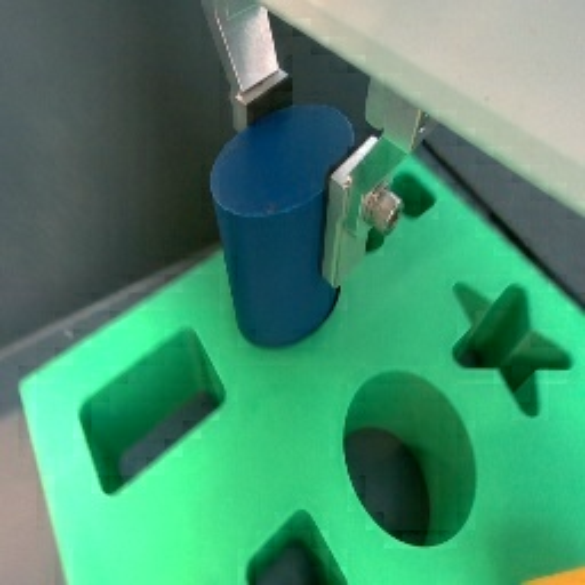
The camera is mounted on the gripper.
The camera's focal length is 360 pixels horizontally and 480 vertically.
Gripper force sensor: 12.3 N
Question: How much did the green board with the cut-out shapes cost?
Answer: I can't tell the board's price from a photo.

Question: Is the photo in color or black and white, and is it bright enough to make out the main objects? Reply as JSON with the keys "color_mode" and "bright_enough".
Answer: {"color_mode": "color", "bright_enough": true}

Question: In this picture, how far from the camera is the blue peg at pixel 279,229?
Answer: 11.7 cm

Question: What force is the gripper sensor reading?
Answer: 12.3 N

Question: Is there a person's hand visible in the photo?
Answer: No, there isn't.

